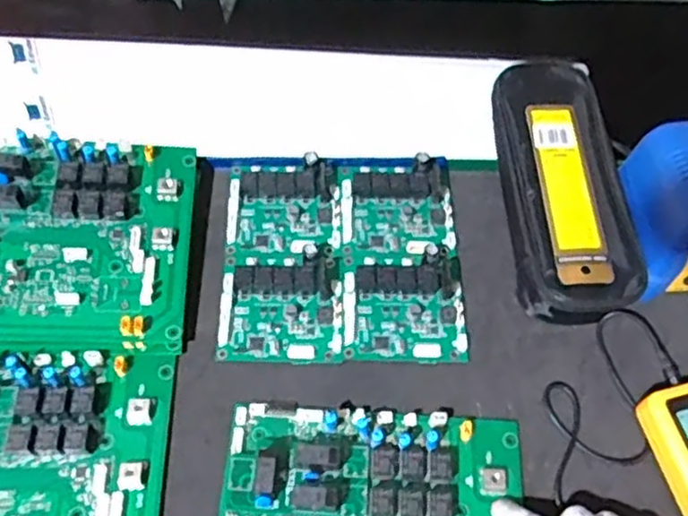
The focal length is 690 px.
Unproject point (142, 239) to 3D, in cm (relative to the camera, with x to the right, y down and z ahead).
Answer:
(-15.6, -1.4, 53.8)

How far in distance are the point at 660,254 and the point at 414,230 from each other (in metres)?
0.188

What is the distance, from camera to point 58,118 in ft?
3.000

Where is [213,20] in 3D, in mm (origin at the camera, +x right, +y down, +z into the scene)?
(-160, -292, 852)

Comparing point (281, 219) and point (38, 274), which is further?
point (281, 219)

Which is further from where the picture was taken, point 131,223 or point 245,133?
point 245,133

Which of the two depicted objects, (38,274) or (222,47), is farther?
(222,47)

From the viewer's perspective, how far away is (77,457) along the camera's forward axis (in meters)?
0.475

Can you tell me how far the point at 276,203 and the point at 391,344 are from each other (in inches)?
6.14

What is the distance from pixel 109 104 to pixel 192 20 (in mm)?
162

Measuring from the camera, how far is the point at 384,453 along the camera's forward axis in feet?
1.562

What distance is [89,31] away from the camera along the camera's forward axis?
865mm

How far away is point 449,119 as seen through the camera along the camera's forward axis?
93.8cm

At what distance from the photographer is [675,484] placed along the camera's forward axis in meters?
0.465

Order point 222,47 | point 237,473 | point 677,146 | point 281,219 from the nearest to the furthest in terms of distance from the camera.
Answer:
point 237,473
point 677,146
point 281,219
point 222,47

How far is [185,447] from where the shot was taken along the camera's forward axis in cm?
48.0

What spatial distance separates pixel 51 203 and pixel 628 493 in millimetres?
472

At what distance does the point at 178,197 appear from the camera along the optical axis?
559 mm

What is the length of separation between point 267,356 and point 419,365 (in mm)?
114

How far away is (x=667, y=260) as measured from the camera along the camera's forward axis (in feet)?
1.658

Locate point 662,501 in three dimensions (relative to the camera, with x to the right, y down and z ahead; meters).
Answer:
(0.216, 0.165, 0.472)

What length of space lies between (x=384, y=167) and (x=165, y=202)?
0.189 meters

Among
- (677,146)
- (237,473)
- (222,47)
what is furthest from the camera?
(222,47)
